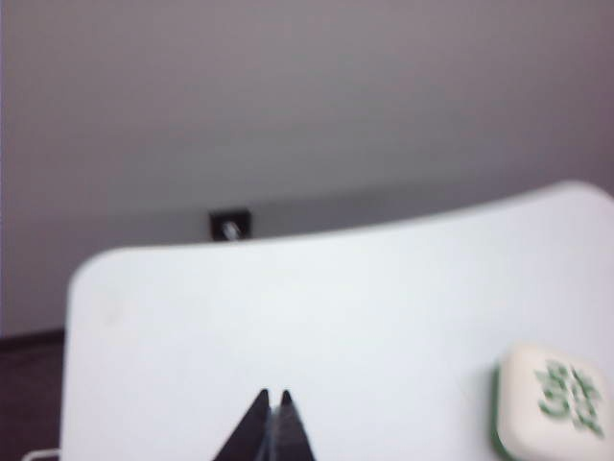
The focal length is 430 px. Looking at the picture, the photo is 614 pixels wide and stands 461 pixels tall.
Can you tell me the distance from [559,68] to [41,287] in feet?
3.768

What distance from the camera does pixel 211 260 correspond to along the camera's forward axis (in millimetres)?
487

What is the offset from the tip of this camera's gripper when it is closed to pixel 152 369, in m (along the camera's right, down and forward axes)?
(-0.137, 0.086, 0.298)

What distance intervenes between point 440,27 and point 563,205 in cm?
33.0

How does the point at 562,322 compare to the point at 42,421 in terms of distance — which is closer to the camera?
the point at 562,322

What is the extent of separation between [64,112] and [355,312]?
1.726 feet

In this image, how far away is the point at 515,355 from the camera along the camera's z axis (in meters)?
0.381

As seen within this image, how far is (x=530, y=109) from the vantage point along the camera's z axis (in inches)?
34.87

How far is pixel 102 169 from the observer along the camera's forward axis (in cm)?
74.8

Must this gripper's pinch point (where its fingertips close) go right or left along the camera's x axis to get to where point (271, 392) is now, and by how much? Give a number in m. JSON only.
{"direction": "left", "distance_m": 0.029}

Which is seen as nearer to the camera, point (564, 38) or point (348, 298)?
point (348, 298)

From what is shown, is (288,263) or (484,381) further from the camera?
(288,263)

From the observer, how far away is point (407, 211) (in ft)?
3.481

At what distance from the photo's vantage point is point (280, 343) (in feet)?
1.395

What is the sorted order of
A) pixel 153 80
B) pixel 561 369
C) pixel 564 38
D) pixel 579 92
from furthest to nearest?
1. pixel 579 92
2. pixel 564 38
3. pixel 153 80
4. pixel 561 369

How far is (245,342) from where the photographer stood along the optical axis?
0.422 m

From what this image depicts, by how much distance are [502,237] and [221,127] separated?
0.474 metres

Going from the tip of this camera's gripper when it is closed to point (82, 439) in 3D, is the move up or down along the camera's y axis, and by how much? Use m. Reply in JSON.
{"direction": "down", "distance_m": 0.127}

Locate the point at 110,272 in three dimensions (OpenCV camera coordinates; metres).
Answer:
(-0.215, 0.043, 0.461)

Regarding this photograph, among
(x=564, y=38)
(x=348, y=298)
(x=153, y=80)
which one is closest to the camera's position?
(x=348, y=298)

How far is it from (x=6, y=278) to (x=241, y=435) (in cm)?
103.5

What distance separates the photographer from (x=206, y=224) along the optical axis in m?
0.924

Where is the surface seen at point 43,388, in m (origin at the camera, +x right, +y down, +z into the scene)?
(-0.663, 0.383, 1.067)

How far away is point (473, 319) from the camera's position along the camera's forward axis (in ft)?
1.545

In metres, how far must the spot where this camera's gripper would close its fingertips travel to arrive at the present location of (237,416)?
0.308

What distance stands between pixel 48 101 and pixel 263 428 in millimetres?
700

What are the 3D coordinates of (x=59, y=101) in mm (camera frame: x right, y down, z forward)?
(-370, -189, 635)
